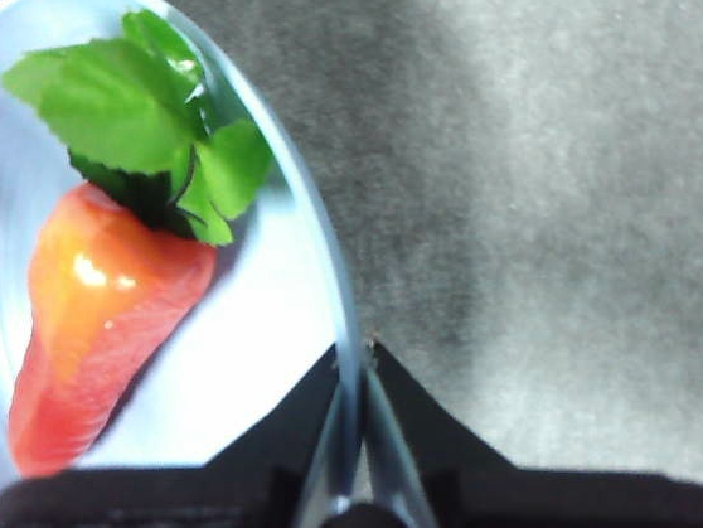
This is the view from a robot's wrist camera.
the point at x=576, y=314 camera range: 145 millimetres
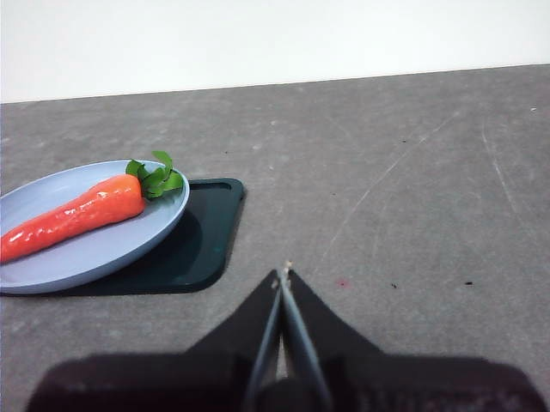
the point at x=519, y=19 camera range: 654 millimetres
